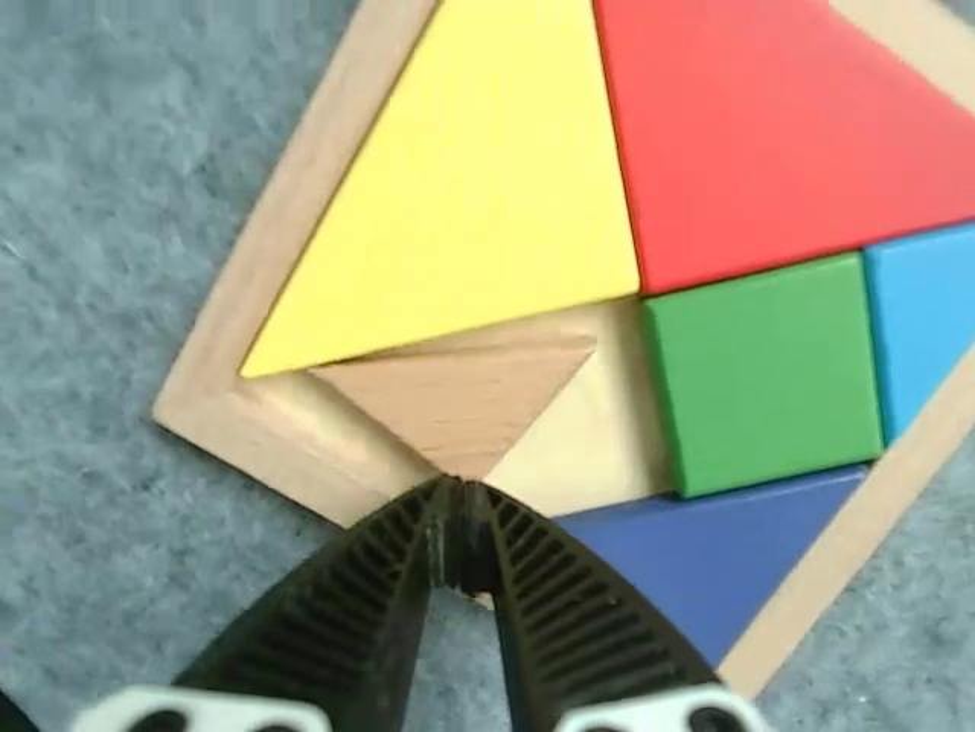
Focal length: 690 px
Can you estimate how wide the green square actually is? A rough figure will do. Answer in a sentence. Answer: The real-world width of the green square is close to 0.03 m.
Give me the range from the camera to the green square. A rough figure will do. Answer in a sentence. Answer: The green square sits 0.11 m from the camera.
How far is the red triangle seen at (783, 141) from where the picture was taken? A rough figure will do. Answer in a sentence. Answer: Looking through the camera, the red triangle seen at (783, 141) is about 0.10 m away.
